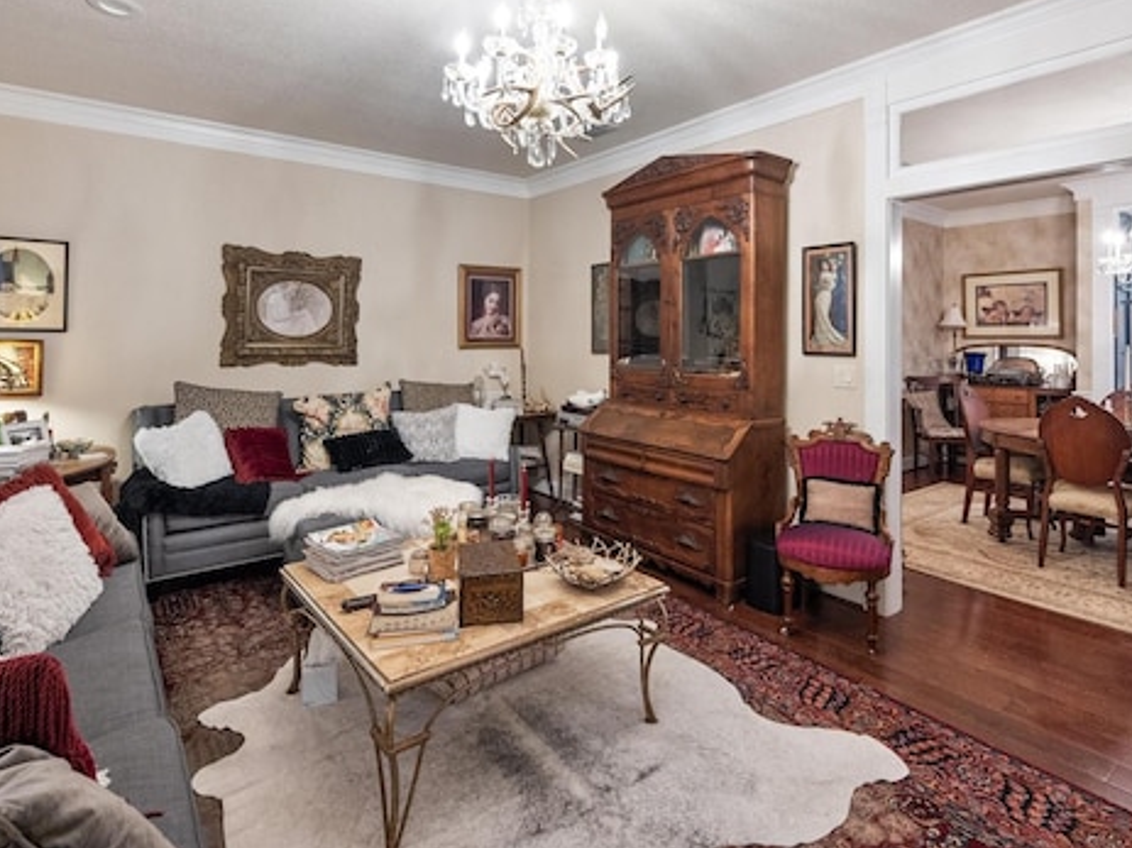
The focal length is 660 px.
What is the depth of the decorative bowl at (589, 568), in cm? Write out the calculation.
Opposite edges: (551, 568), (641, 555)
Physical size: about 32.7 cm
Apparent size = sqrt((641 - 551)^2 + (568 - 555)^2) = 91 px
Distance = focal length * physical size / apparent size = 660 * 32.7 / 91 = 237.2 cm
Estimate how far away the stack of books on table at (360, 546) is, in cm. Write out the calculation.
Opposite edges: (304, 561), (404, 538)
Physical size: about 38.6 cm
Apparent size = sqrt((404 - 304)^2 + (561 - 538)^2) = 103 px
Distance = focal length * physical size / apparent size = 660 * 38.6 / 103 = 247.3 cm
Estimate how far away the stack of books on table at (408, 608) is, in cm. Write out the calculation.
Opposite edges: (371, 612), (459, 610)
Physical size: about 27.1 cm
Apparent size = sqrt((459 - 371)^2 + (612 - 610)^2) = 88 px
Distance = focal length * physical size / apparent size = 660 * 27.1 / 88 = 203.2 cm
